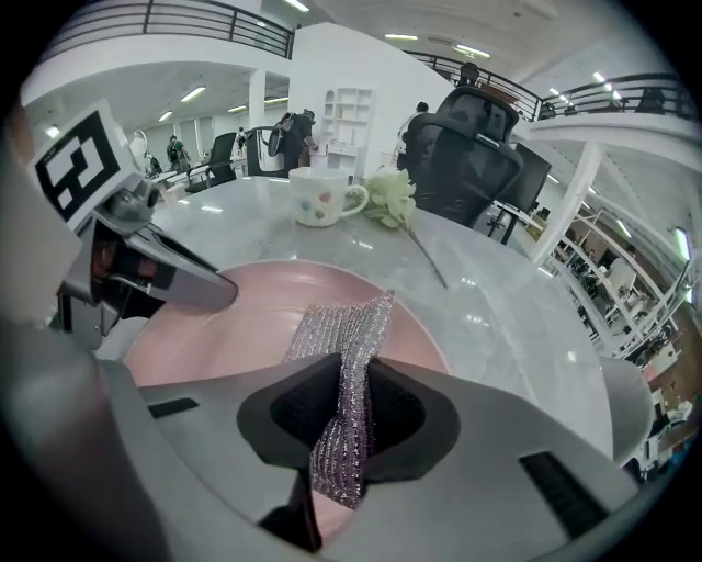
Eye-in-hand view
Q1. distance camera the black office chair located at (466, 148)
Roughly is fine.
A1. 44 centimeters

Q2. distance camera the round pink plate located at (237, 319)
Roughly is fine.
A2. 14 centimeters

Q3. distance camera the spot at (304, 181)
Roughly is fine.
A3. 23 centimeters

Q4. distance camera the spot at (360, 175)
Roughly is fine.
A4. 317 centimeters

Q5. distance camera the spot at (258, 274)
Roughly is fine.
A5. 16 centimeters

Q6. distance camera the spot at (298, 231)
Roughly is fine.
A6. 27 centimeters

